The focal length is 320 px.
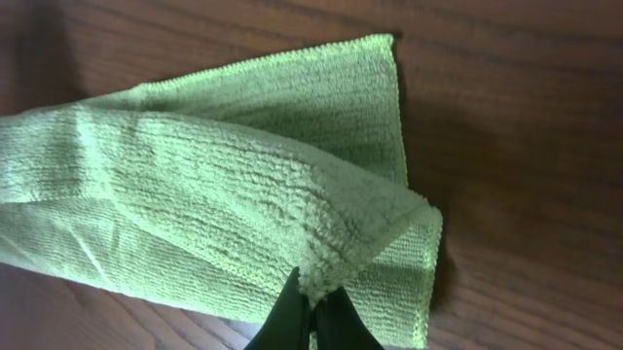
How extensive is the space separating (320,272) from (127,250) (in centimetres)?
14.7

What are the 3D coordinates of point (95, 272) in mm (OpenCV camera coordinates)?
(-130, 61, 191)

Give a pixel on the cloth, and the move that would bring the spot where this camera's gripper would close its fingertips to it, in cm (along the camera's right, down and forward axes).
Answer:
(215, 195), offset (-4.4, -2.4, 5.5)

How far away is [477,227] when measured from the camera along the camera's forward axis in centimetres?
12.4

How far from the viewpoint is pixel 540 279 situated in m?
0.115

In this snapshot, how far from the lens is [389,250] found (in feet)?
0.432

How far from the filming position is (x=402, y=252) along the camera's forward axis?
0.427 feet

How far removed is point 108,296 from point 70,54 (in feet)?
0.579

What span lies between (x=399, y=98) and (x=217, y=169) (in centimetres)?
8.7

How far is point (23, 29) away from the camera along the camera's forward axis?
0.256 m

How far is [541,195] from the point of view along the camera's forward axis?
116 mm

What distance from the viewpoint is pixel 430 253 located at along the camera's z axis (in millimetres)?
128

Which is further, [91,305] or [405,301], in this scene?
[91,305]

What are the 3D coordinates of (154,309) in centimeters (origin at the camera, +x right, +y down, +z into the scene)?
(-9.5, 8.4, 19.3)

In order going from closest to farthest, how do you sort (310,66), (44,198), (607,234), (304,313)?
(304,313) < (607,234) < (310,66) < (44,198)

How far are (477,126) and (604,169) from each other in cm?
4.3

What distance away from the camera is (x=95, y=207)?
7.52 inches

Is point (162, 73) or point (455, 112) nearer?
point (455, 112)
